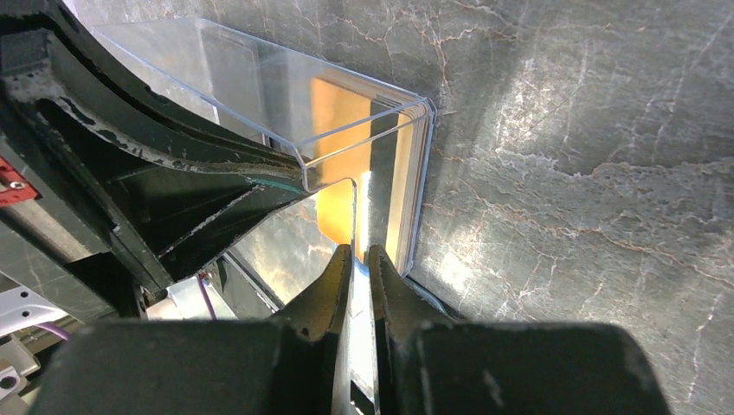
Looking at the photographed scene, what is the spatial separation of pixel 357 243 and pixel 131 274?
10.7cm

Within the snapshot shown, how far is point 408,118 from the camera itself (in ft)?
0.483

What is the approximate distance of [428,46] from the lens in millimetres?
131

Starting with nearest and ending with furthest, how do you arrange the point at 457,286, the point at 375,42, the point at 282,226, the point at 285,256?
the point at 375,42
the point at 457,286
the point at 282,226
the point at 285,256

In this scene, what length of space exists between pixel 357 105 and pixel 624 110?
0.098m

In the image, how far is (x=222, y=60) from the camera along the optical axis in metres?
0.237

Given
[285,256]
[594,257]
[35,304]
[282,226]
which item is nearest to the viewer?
[594,257]

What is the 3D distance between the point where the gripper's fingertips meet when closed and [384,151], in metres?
0.044

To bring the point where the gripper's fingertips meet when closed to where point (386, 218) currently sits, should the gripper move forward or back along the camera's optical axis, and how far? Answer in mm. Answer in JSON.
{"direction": "forward", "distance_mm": 30}

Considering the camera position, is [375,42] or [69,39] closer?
[69,39]

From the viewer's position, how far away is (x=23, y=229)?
0.298ft

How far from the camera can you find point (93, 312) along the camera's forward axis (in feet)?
0.407

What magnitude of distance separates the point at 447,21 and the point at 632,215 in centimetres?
8.2

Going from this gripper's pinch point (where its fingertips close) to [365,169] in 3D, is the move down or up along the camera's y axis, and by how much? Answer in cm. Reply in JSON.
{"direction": "up", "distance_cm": 3.6}

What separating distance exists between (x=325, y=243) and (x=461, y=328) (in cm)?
21.6

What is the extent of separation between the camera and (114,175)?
11.3 centimetres

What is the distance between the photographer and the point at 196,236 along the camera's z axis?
0.514ft

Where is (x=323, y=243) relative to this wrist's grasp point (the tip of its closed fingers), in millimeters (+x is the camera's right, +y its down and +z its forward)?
(-26, 6, 98)

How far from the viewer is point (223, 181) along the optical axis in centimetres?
14.6

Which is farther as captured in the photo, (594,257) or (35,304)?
(35,304)

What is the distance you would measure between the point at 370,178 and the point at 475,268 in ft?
0.200

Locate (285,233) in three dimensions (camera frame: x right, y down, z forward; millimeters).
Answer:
(-61, 18, 287)

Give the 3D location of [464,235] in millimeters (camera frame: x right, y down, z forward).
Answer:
(41, 11, 155)

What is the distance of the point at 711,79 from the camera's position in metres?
0.083

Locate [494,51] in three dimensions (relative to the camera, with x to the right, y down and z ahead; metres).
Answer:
(0.040, -0.049, 0.115)

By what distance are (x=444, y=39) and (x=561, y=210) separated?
0.225 feet

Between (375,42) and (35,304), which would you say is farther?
(35,304)
